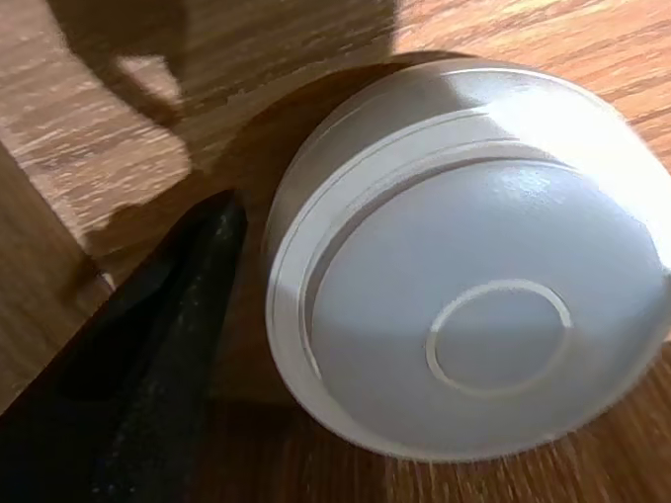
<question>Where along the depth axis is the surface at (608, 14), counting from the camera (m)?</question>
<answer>Approximately 0.139 m</answer>
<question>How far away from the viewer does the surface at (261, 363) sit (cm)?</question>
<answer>Approximately 18.6 cm</answer>
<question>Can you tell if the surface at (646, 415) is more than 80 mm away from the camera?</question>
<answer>Yes</answer>
